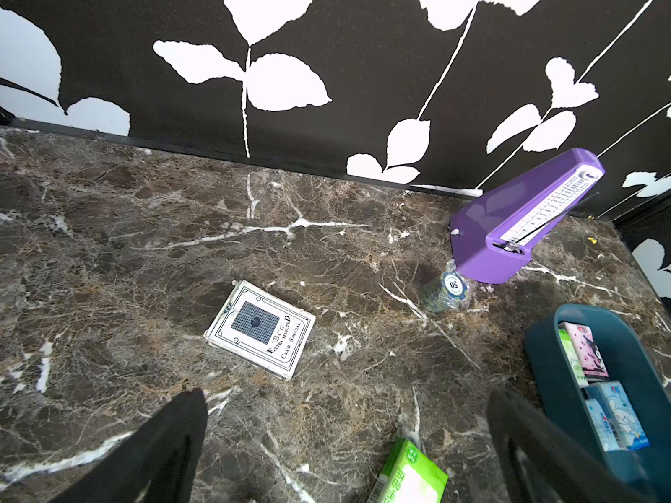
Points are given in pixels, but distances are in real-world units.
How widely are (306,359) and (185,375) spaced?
116mm

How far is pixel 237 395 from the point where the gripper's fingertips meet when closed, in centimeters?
22.8

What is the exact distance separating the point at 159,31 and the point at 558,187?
0.47 meters

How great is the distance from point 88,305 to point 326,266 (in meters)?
0.24

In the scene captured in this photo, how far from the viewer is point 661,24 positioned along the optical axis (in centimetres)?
31.1

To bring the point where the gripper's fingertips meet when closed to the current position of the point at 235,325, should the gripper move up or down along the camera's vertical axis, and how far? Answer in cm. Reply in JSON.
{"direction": "down", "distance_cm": 2.2}

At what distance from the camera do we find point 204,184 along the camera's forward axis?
14.96 inches

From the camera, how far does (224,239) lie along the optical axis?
35.3 centimetres

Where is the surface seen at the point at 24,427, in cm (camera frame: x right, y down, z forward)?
(-24.0, 12.8, 23.8)

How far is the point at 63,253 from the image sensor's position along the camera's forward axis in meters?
0.30

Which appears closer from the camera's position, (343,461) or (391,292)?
(343,461)

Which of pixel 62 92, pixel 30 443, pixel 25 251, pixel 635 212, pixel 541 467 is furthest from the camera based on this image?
pixel 635 212

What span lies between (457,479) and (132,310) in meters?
0.38

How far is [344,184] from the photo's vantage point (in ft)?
1.48

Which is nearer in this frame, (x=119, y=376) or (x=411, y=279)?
(x=119, y=376)

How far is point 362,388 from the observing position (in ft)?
1.04

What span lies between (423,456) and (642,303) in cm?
59.5

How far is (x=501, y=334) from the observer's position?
1.322ft

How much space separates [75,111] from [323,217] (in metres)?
0.33

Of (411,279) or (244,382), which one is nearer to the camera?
(244,382)

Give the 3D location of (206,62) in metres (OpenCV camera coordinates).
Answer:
(-0.148, -0.205, 0.330)

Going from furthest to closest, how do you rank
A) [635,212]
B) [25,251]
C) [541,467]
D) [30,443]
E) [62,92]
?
[635,212] > [62,92] > [25,251] > [30,443] > [541,467]

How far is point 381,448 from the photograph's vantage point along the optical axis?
296 mm

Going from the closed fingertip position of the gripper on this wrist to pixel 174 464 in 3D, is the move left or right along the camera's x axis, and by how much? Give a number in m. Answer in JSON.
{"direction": "left", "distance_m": 0.052}

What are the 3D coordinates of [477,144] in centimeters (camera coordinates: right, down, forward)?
(24.1, -16.9, 45.8)

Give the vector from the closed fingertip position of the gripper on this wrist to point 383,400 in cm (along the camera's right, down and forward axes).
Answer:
(4.9, 10.8, 22.1)

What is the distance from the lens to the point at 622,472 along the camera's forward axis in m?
0.34
